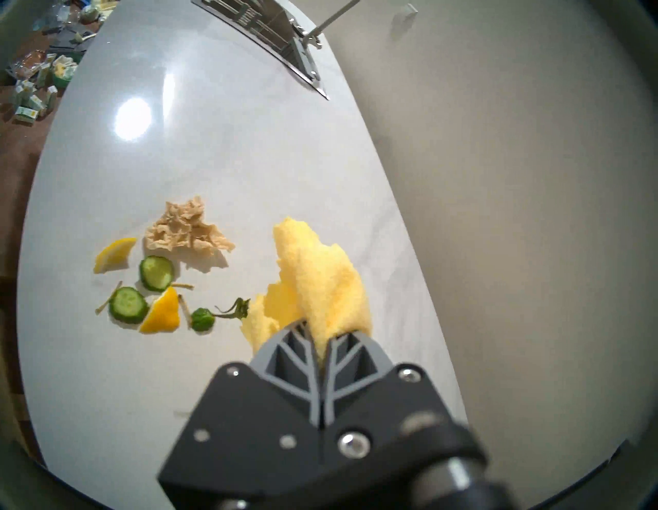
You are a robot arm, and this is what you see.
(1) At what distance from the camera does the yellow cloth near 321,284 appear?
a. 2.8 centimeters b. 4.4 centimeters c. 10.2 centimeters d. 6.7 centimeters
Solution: c.
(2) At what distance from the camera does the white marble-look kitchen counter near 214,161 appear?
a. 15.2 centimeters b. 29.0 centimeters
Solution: b.
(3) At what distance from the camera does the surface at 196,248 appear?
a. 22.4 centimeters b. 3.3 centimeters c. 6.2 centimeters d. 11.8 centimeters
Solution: a.
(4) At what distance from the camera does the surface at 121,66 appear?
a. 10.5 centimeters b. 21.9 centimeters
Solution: b.
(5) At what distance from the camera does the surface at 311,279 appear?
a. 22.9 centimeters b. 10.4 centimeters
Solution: b.
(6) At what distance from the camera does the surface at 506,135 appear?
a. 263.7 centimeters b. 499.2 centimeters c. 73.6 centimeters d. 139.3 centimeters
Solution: c.
